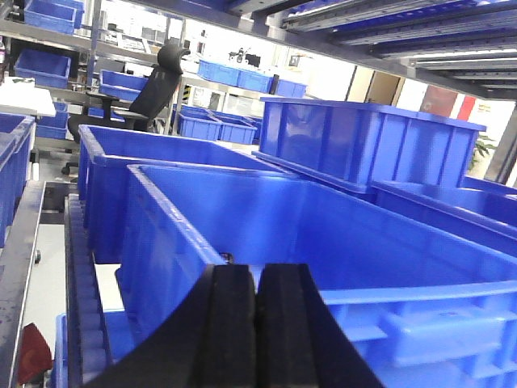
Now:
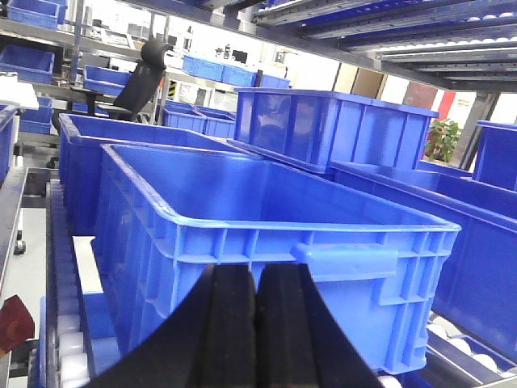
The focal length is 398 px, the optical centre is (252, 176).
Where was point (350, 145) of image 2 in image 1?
[393, 162]
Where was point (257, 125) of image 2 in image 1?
[285, 137]
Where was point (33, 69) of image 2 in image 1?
[49, 73]
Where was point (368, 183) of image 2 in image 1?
[419, 207]
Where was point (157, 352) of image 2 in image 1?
on the gripper
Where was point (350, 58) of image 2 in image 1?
[382, 65]
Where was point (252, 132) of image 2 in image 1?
[280, 145]
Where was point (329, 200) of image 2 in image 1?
[383, 231]
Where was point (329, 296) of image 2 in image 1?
[418, 371]
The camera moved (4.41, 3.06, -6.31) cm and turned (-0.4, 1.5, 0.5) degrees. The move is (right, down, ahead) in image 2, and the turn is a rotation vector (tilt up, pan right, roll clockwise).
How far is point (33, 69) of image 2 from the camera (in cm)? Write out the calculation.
Match in image 1: (49, 73)
Lens distortion: small
With the camera's turn undone = (49, 73) rotated by (0.4, -1.5, -0.5) degrees = (34, 70)
Shift in x = 34 − 33 = 1 px, too small to triangulate
Depth ≈ 261.2 cm
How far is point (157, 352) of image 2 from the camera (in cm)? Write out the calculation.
Match in image 1: it moves with the camera, so can't triangulate
Depth ≈ 7.9 cm
